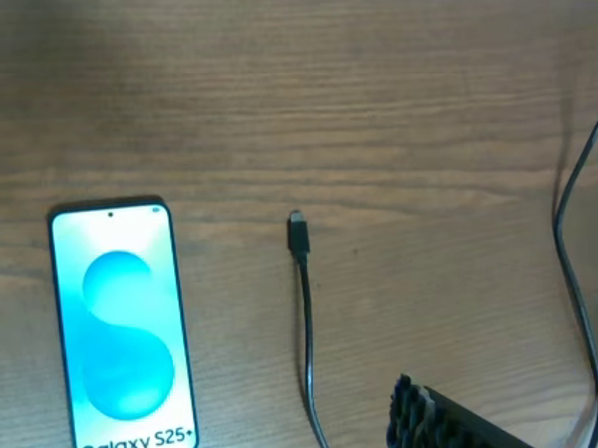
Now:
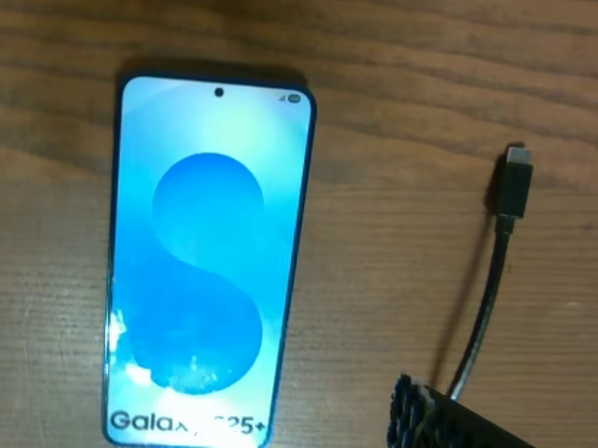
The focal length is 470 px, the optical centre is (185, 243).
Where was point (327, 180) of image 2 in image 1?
[189, 255]
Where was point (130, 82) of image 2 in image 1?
[56, 218]
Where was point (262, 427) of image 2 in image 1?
[191, 432]
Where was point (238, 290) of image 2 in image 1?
[150, 335]
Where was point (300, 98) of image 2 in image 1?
[159, 209]
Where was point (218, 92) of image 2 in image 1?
[110, 215]
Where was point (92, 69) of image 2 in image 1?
[31, 216]
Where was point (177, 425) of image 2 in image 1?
[130, 446]
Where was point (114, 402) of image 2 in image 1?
[81, 439]
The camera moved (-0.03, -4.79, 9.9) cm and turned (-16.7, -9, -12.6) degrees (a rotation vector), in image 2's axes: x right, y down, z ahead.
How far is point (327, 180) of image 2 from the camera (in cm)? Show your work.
Match in image 1: (189, 255)
Lens distortion: small
With the camera's turn undone = (189, 255) rotated by (16.7, 9, 12.6) degrees = (278, 124)
Parallax in y = 124 − 180 = -56 px
Pixels from centre = 124 − 243 = -119 px
Depth = (focal length × move down − pixels from centre × move ahead) / parallax = (470 × (-4.79) − (-119) × 9.9) / (-56) = (-2251.3 − (-1178.1)) / (-56) = -1073.2 / (-56) = 19.2 cm
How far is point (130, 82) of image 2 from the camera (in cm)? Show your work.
Match in image 1: (56, 218)
Lens distortion: small
With the camera's turn undone = (56, 218) rotated by (16.7, 9, 12.6) degrees = (151, 57)
Parallax in y = 57 − 82 = -25 px
Pixels from centre = 57 − 243 = -186 px
Depth = (focal length × move down − pixels from centre × move ahead) / parallax = (470 × (-4.79) − (-186) × 9.9) / (-25) = (-2251.3 − (-1841.4)) / (-25) = -409.9 / (-25) = 16.4 cm
